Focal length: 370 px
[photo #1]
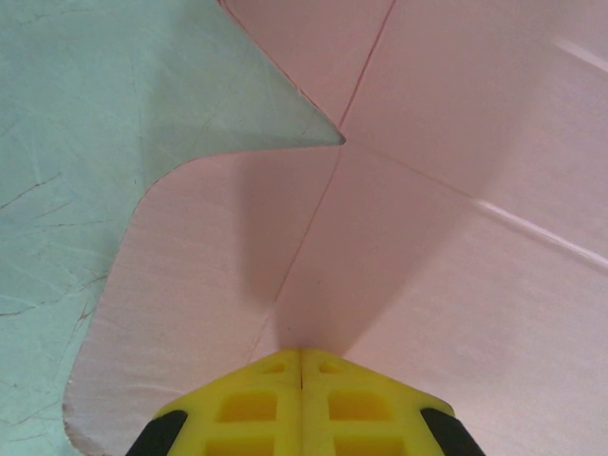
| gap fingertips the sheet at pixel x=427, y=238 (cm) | 5 |
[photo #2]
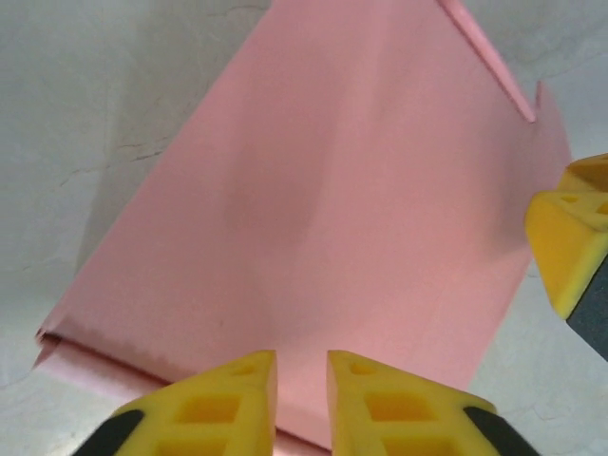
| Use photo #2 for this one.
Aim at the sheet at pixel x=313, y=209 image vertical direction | up |
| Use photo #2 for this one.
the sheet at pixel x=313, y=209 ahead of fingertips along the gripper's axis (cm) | 3 |
